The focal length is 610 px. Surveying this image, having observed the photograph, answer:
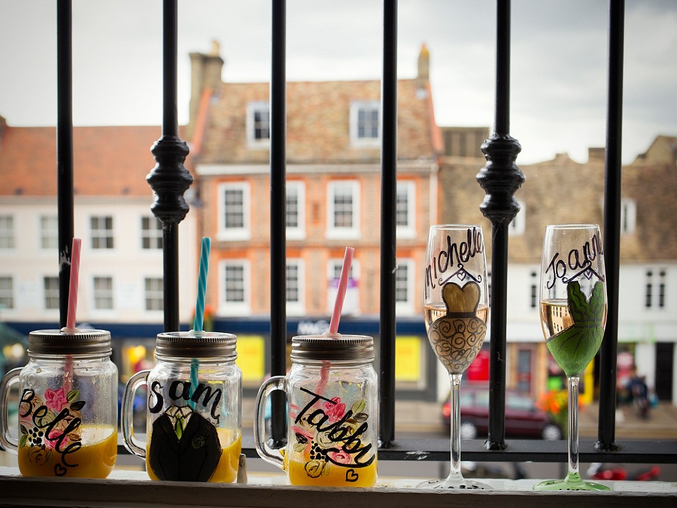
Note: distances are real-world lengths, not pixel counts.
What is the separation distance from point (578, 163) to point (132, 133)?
7.59 m

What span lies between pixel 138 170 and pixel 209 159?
134 cm

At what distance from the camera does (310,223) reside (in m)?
9.58

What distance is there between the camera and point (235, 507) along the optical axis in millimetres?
513

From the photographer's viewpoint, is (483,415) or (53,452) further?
(483,415)

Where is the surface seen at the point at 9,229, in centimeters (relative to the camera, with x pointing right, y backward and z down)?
(-523, -968, -39)

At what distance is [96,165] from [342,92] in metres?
4.32

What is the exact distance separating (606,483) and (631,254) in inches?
389

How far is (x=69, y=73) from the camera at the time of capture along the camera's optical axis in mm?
721

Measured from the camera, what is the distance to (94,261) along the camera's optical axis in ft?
31.5

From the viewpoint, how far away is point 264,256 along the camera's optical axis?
9795 mm

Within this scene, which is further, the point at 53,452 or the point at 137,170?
the point at 137,170

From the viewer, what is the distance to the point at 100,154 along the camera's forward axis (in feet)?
33.7

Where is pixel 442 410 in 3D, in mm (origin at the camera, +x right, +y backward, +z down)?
(1541, -9065, 2320)

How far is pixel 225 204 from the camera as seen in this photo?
31.2 feet

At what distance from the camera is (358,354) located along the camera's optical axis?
546 mm

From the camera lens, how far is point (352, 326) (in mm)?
9039

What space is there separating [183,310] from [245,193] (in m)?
2.29

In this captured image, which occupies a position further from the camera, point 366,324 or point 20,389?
point 366,324

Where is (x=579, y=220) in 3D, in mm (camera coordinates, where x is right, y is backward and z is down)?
(3914, -9889, -549)

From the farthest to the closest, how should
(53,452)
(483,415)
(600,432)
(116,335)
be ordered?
(116,335) > (483,415) > (600,432) > (53,452)

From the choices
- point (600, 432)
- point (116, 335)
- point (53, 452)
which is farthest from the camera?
point (116, 335)

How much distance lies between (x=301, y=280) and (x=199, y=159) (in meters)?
2.45
